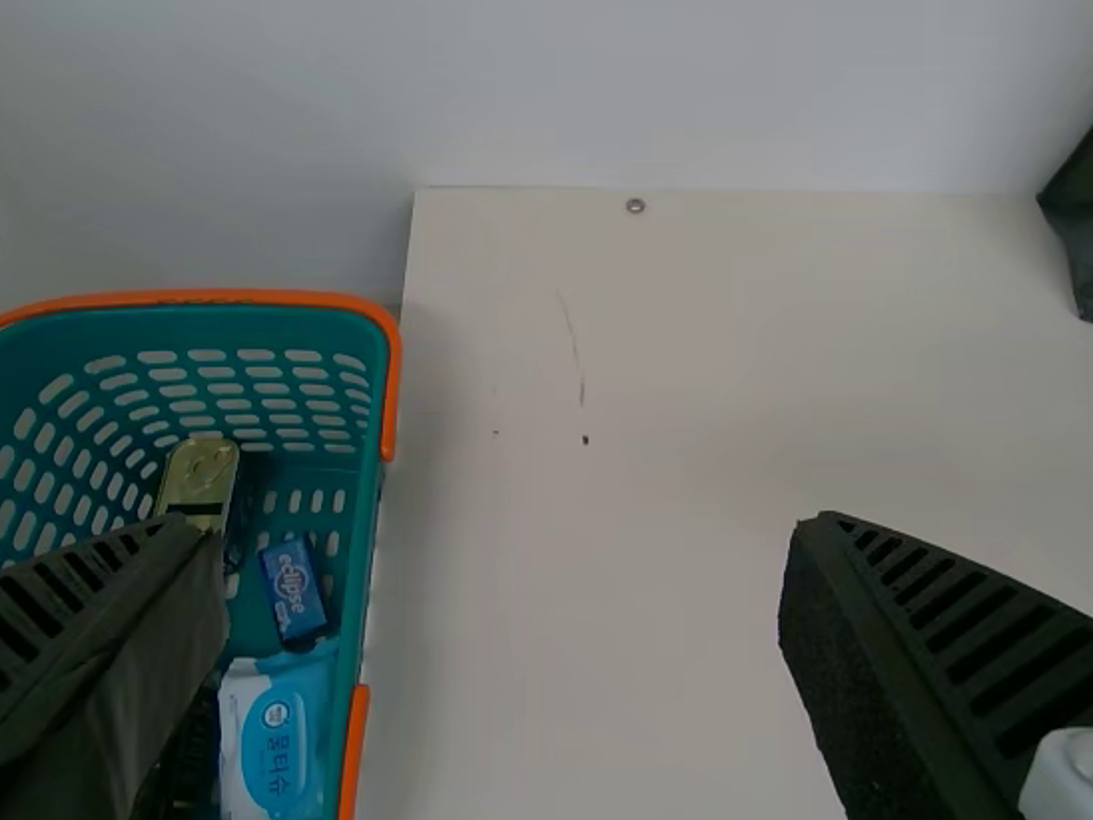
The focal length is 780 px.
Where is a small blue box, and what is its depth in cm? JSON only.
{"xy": [292, 589], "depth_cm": 57.2}
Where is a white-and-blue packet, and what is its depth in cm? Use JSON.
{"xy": [274, 759], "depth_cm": 48.9}
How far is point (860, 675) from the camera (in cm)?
8.8
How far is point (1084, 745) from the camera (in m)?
0.065
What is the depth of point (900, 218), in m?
0.588
